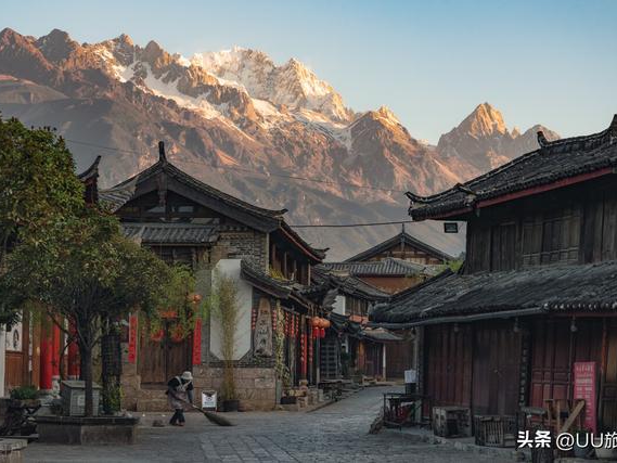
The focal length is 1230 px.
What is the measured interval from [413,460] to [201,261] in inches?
826

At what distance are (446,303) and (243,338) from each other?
15.7 metres

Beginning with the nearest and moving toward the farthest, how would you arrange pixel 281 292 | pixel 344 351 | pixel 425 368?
1. pixel 425 368
2. pixel 281 292
3. pixel 344 351

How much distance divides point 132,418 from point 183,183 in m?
17.8

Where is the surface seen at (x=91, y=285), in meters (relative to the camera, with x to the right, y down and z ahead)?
(-4.70, 1.18, 26.59)

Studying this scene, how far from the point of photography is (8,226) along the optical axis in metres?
19.7

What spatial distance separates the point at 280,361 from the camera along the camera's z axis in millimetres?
43999

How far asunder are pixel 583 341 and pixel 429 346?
8.78 meters

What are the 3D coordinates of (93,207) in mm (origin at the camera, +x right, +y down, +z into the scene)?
(-5067, -563, 28931)

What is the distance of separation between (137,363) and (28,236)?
77.9 ft

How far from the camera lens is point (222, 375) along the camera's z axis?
43.2 metres

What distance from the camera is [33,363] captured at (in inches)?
1456

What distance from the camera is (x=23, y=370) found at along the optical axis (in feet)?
117

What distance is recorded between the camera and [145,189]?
4468 centimetres

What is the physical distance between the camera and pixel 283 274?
5031 cm

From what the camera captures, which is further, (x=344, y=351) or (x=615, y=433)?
(x=344, y=351)

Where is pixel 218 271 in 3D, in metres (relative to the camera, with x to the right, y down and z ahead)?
(-3.20, 1.42, 43.53)

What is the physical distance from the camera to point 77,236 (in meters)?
23.5

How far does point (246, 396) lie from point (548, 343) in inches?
755

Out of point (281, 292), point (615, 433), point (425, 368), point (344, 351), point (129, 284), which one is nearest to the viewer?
point (615, 433)

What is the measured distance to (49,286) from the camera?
25446mm

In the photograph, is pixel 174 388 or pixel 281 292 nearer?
pixel 174 388

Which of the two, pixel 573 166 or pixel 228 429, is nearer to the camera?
pixel 573 166
